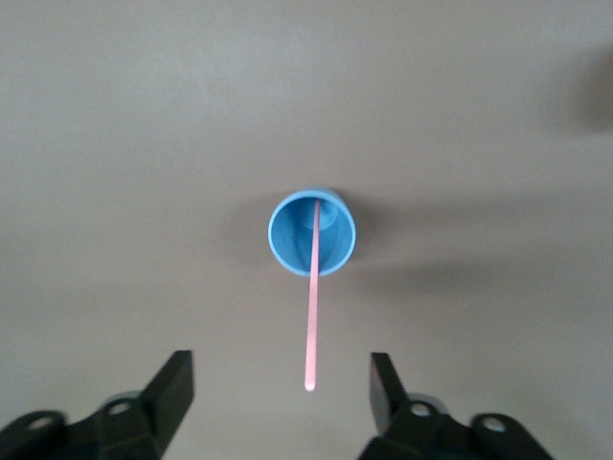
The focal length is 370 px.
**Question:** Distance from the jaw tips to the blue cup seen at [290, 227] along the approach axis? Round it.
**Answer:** Around 0.25 metres to go.

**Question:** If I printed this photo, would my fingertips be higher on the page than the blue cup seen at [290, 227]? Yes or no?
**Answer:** No.

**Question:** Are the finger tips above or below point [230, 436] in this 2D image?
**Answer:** In the 2D image, the finger tips are above point [230, 436].

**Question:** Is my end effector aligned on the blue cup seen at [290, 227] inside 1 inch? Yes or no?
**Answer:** No

